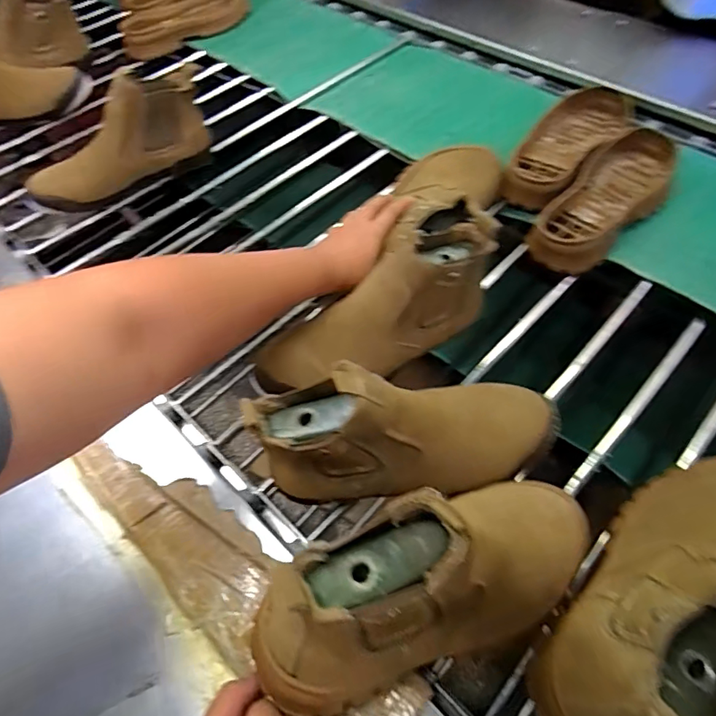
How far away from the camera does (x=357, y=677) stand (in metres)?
0.308

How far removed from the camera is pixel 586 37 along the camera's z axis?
0.972m

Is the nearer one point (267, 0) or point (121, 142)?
point (121, 142)

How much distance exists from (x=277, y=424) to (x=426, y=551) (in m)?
0.161

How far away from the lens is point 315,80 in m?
0.944

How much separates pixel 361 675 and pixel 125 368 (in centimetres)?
24.3

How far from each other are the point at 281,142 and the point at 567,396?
677mm

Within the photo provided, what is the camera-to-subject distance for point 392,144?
0.805 m

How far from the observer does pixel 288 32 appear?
1056 mm

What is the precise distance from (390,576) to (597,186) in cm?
63.7

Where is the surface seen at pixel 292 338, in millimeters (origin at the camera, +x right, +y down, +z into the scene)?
(-66, -20, 499)

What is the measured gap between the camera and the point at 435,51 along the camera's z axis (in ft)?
3.201

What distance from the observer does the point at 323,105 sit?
2.902 feet

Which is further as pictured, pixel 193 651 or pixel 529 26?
pixel 529 26

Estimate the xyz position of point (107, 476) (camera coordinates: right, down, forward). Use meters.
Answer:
(-0.230, 0.109, 0.450)

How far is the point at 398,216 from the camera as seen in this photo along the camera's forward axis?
54.8 cm

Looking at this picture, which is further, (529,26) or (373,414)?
(529,26)

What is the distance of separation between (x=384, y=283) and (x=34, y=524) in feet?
1.251

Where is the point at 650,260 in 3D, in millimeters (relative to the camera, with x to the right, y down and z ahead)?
(379, -127, 635)

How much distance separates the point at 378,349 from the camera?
19.75 inches

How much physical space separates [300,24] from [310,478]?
1.054 meters

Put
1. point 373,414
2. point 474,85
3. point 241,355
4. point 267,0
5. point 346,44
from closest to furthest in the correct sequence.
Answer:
point 373,414 → point 241,355 → point 474,85 → point 346,44 → point 267,0

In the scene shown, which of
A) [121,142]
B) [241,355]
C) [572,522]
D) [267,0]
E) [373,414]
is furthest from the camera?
[267,0]
